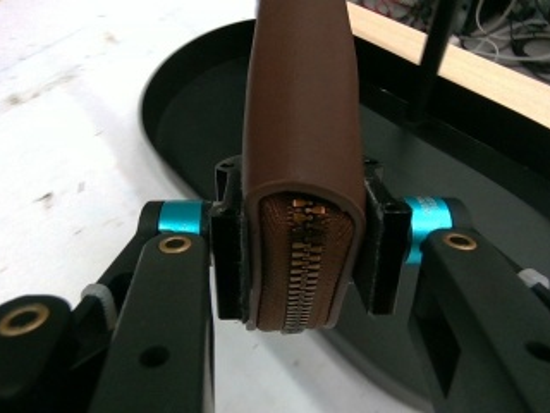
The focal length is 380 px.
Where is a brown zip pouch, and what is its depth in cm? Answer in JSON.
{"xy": [303, 147], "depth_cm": 8.7}
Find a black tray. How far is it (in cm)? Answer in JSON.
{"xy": [545, 197], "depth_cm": 20.0}
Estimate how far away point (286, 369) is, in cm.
16.9
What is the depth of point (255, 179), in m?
0.09
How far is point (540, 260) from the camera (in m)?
0.18
